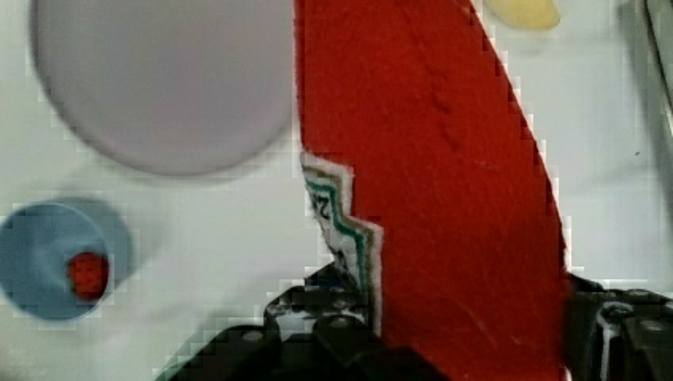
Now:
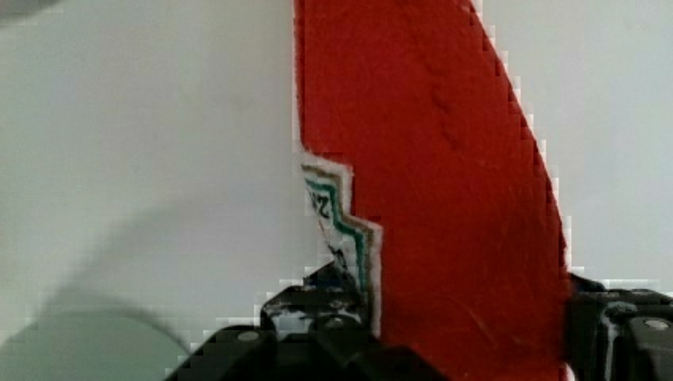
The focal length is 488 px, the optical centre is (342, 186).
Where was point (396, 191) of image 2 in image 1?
moved
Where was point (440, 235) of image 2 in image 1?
moved
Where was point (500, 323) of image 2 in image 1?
moved
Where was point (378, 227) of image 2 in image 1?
moved
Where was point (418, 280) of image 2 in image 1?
moved
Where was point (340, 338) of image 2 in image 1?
on the gripper
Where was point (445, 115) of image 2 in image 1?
moved
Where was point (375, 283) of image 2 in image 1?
moved
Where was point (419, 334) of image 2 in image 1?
moved
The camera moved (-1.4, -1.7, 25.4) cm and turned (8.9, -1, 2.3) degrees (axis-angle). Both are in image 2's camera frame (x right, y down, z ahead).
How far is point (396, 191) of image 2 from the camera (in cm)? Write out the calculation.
Match in image 1: it moved, so can't triangulate
Depth by eye ≈ 13.7 cm
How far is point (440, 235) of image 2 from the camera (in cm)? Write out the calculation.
Match in image 1: it moved, so can't triangulate
Depth by eye ≈ 13.7 cm
